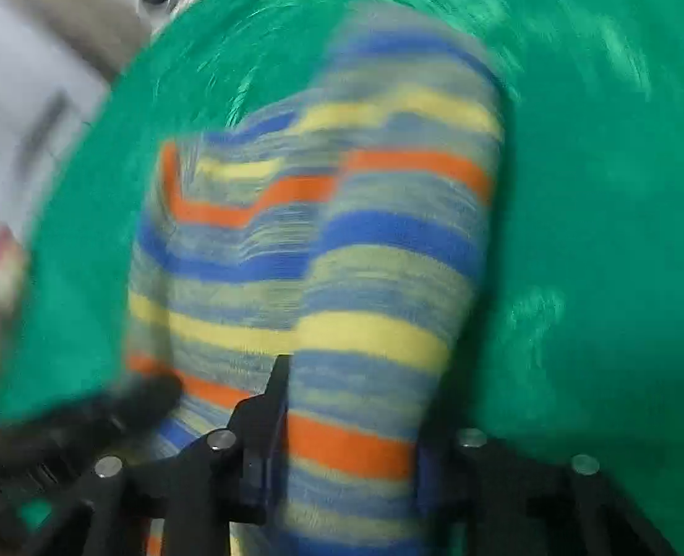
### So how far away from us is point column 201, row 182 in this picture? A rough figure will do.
18 centimetres

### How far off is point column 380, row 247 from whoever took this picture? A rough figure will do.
9 centimetres

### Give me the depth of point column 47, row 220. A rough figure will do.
53 centimetres

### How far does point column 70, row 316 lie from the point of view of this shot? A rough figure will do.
28 centimetres

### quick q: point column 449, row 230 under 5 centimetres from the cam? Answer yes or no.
no

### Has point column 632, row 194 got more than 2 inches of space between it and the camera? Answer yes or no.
yes

